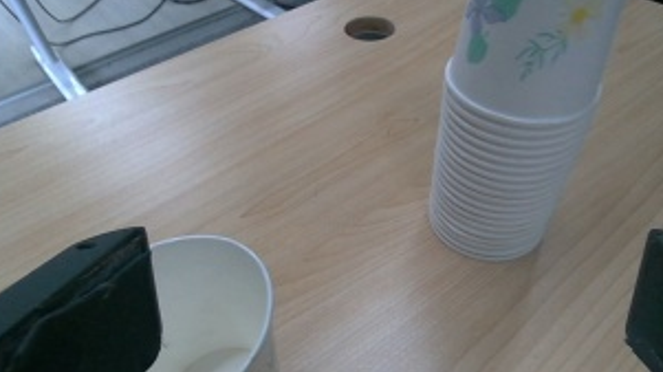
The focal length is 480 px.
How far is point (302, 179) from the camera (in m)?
0.327
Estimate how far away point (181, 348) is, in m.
0.236
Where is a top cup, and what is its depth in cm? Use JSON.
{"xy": [536, 29], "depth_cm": 18.0}
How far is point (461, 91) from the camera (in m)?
0.217
